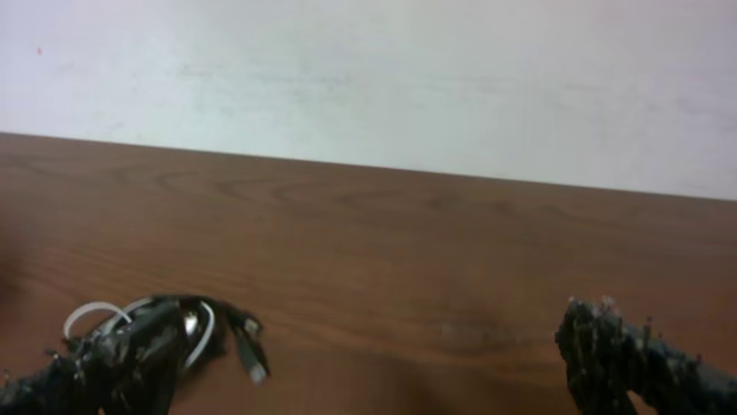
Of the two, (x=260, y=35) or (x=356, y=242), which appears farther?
(x=260, y=35)

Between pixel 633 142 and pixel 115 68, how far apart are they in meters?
0.829

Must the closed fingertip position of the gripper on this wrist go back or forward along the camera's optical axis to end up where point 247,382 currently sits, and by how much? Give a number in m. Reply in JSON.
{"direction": "forward", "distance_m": 0.231}

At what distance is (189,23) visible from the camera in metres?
0.561

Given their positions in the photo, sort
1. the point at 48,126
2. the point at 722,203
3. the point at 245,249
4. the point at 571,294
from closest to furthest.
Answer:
the point at 571,294 < the point at 245,249 < the point at 722,203 < the point at 48,126

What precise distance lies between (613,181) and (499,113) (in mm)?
212

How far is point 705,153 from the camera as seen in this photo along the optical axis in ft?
1.722

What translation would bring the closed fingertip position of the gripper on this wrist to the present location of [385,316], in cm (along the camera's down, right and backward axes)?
(7.8, 2.1, -28.8)

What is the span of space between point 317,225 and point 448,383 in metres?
0.262

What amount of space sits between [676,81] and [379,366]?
0.518m

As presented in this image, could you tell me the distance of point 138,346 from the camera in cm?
7.4

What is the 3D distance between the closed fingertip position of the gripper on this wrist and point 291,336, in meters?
0.293

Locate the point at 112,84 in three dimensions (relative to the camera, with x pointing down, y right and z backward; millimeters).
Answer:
(-211, -442, -647)

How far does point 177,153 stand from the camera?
676mm

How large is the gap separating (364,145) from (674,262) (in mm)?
444

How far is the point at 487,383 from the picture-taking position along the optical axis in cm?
32.3

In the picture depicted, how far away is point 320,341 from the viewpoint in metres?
0.359

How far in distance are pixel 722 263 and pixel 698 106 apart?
0.208m

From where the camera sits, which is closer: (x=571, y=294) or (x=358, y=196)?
(x=571, y=294)

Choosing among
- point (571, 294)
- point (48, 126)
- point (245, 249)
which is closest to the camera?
point (571, 294)

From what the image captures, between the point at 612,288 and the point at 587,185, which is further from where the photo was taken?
the point at 587,185

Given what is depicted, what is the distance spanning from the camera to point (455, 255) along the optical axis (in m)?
0.455

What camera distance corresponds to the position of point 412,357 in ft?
1.129

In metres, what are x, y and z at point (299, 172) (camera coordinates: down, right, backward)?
(-0.055, -0.108, -0.619)

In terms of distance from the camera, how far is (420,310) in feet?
1.272

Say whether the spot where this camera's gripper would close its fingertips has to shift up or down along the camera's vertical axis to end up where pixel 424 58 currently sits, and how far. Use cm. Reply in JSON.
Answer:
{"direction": "up", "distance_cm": 24.2}

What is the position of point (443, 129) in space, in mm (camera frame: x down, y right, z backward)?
(-118, 122, -579)
